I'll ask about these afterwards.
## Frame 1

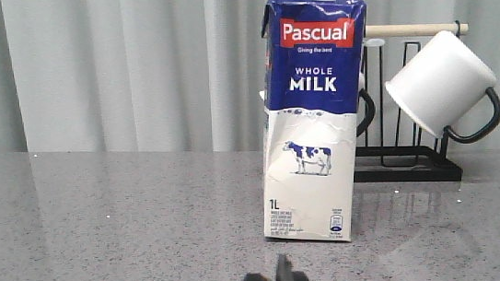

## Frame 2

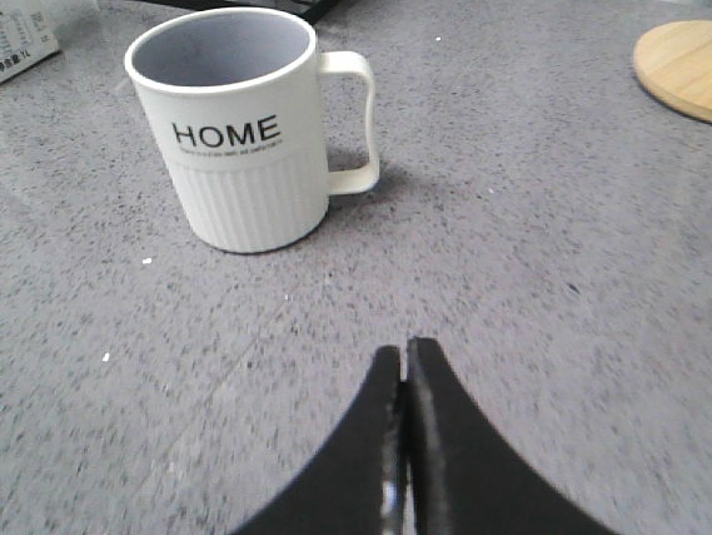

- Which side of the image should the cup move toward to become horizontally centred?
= right
